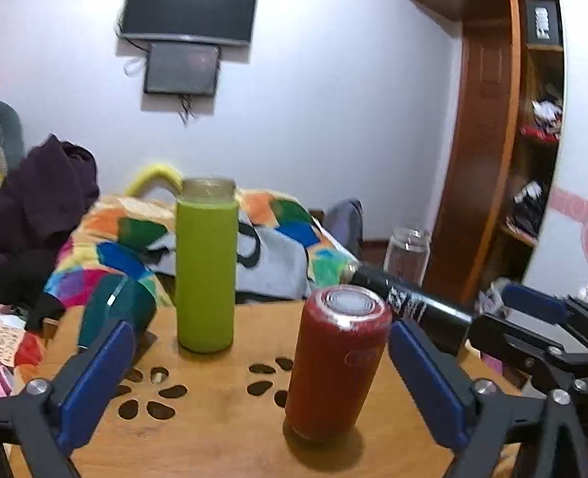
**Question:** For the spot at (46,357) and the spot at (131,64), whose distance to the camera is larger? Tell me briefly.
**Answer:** The spot at (131,64) is further away.

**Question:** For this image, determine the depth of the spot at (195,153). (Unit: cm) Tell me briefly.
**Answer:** It's 171.2 centimeters away.

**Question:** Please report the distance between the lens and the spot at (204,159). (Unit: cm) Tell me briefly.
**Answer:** About 175.1 centimeters.

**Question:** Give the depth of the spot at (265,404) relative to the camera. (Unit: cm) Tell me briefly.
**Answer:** 26.0 centimeters, roughly.

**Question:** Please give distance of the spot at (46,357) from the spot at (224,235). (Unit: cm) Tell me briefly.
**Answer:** Just about 24.5 centimeters.

